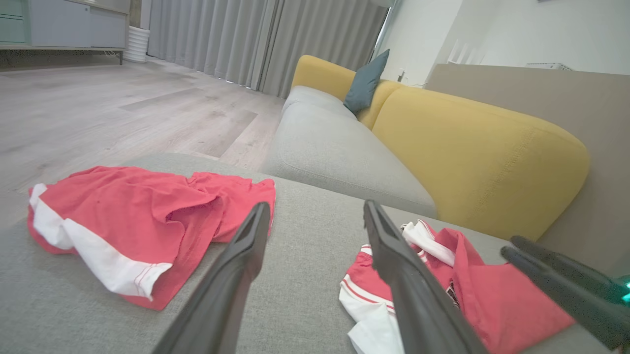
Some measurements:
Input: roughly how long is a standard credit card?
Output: A standard credit card is about 8.6 cm long.
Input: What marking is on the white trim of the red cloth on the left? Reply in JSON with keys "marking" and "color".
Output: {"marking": "thin stripes", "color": "red"}
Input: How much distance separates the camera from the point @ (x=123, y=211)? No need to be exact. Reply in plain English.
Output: That's 0.2m.
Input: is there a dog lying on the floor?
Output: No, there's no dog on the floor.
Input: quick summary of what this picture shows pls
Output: A gripper's dark fingers are over a grey surface with two crumpled red and white pieces of clothing, with a yellow and grey sofa behind.
